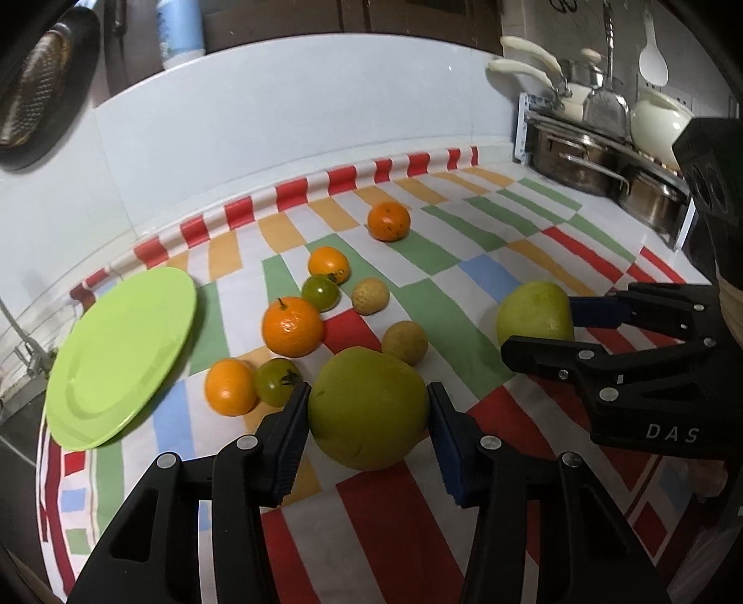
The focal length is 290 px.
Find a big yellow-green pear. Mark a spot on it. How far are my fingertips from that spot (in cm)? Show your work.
Where the fingertips would meet: pixel (367, 390), depth ≈ 13.1 cm
Big yellow-green pear: pixel (367, 409), depth ≈ 9.0 cm
Ahead = object depth − fingertip depth = 9.0 − 13.1 = -4.1 cm
Right of the fingertips ≈ 0.0 cm
Down from the fingertips ≈ -0.4 cm
Distance = √(ahead² + right² + down²) = √((-4.1)² + 0.0² + (-0.4)²) = 4.1 cm
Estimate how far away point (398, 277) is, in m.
0.237
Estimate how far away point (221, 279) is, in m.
0.261
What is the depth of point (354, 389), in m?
0.094
